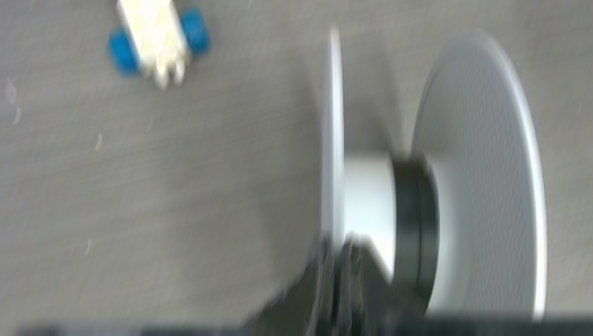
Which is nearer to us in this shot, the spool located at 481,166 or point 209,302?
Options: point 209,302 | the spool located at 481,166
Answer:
the spool located at 481,166
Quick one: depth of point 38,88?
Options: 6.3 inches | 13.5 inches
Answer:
13.5 inches
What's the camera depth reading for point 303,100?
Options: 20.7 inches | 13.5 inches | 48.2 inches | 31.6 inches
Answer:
13.5 inches
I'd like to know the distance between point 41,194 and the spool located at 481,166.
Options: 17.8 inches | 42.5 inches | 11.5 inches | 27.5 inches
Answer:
11.5 inches
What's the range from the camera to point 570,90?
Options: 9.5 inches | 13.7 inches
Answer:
13.7 inches
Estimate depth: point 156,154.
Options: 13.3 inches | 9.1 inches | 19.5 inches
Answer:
13.3 inches
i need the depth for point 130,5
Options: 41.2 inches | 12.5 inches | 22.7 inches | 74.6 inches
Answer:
12.5 inches
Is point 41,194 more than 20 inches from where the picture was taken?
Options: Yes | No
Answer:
No
